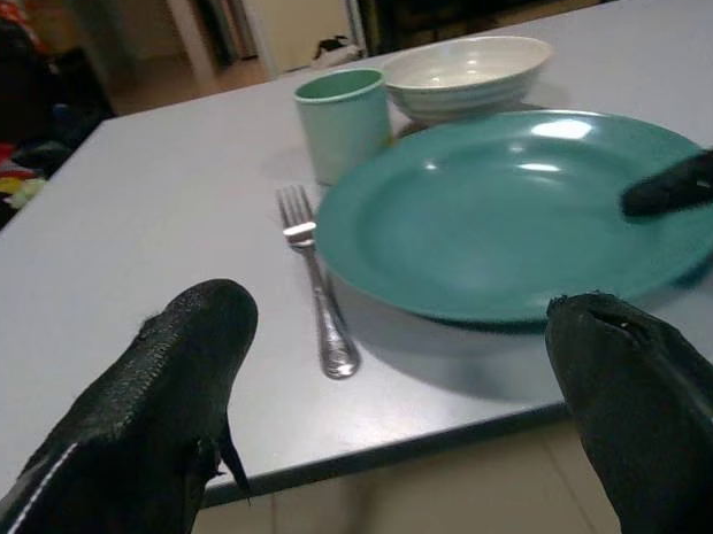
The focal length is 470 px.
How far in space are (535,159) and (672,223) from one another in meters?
0.12

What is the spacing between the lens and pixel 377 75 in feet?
1.25

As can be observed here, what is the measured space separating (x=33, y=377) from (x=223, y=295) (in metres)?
0.25

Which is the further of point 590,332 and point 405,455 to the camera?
point 405,455

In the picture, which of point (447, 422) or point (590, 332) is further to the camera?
point (447, 422)

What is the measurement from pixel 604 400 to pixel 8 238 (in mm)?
533

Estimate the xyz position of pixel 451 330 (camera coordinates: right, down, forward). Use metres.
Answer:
(0.048, 0.032, 0.234)

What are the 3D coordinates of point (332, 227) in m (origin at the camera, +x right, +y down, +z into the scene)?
(-0.014, -0.023, 0.287)

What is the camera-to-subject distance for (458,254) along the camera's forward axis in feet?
0.90

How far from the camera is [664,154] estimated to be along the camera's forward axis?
0.28 metres

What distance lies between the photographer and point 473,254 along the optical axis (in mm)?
272

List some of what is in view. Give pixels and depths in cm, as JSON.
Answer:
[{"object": "fork", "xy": [320, 292], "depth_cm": 27.1}]

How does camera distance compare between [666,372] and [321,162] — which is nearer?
[666,372]

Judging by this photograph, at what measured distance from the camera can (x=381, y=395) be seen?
0.21 m

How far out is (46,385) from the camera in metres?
0.27

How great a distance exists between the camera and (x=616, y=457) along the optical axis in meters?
0.07

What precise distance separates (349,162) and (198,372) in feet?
1.03

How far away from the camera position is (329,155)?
370 millimetres
